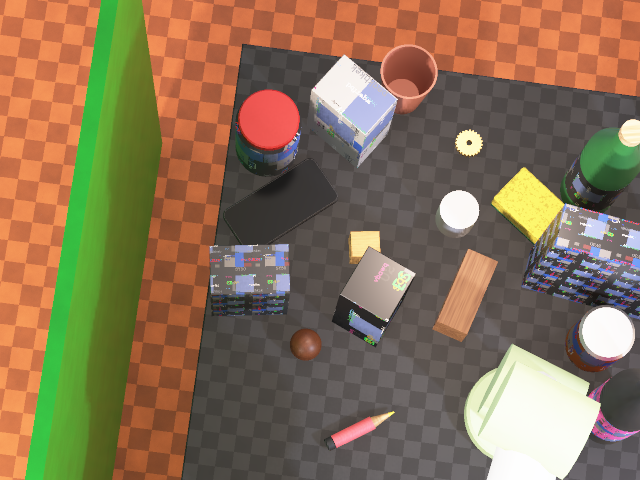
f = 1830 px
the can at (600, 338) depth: 2.4 m
